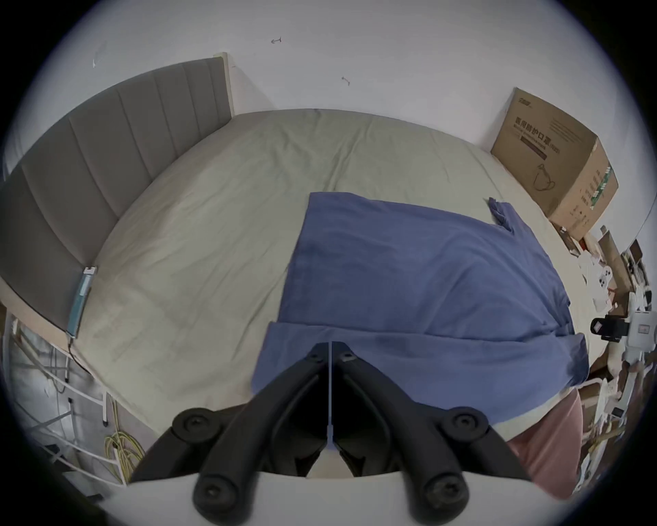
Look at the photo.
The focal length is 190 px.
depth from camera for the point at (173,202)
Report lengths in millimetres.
317 mm

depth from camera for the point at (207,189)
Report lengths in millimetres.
337 mm

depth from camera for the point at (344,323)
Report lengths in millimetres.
207 mm

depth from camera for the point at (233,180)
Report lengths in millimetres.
354 mm

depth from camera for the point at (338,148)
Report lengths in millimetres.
452 mm

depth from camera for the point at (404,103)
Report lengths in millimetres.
693 mm

